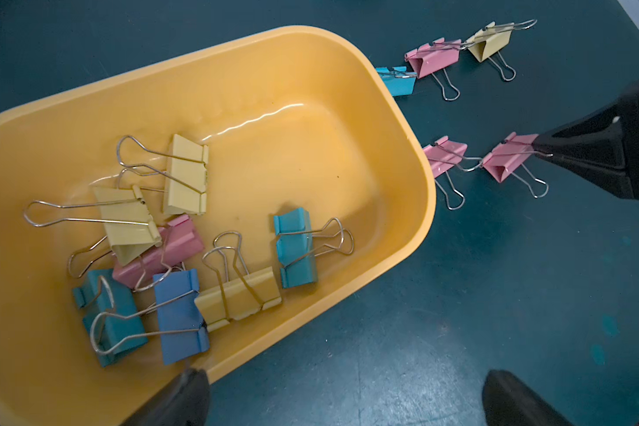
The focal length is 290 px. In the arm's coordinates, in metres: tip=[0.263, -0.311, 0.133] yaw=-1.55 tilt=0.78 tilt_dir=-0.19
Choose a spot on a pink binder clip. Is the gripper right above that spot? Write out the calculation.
Pink binder clip: pixel (508, 159)
Going straight down, the gripper lands at: (311, 347)
Offset right in the image ≈ 0.172 m
Offset up in the image ≈ 0.146 m
Image right, in the arm's axes = (cos(yaw), sin(yaw)) = (cos(-1.55), sin(-1.55)) = (0.021, -1.000)
Image up, in the arm's axes = (-sin(yaw), cos(yaw)) = (1.000, 0.021)
Move = offset right × image right + offset up × image up = 0.172 × (0.021, -1.000) + 0.146 × (1.000, 0.021) = (0.150, -0.169) m
New position = tip + move = (0.263, -0.311) + (0.150, -0.169) = (0.413, -0.480) m
Distance to move = √(0.150² + (-0.169)²) = 0.226 m
Lined up (within 0.02 m)? 0.226 ≥ 0.02, so no
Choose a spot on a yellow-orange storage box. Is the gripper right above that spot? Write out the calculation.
Yellow-orange storage box: pixel (295, 148)
Going straight down, the gripper lands at: (311, 347)
Offset right in the image ≈ -0.018 m
Offset up in the image ≈ 0.144 m
Image right, in the arm's axes = (cos(yaw), sin(yaw)) = (cos(-1.55), sin(-1.55)) = (0.021, -1.000)
Image up, in the arm's axes = (-sin(yaw), cos(yaw)) = (1.000, 0.021)
Move = offset right × image right + offset up × image up = -0.018 × (0.021, -1.000) + 0.144 × (1.000, 0.021) = (0.144, 0.021) m
New position = tip + move = (0.263, -0.311) + (0.144, 0.021) = (0.407, -0.290) m
Distance to move = √(0.144² + 0.021²) = 0.146 m
Lined up (within 0.02 m)? 0.146 ≥ 0.02, so no
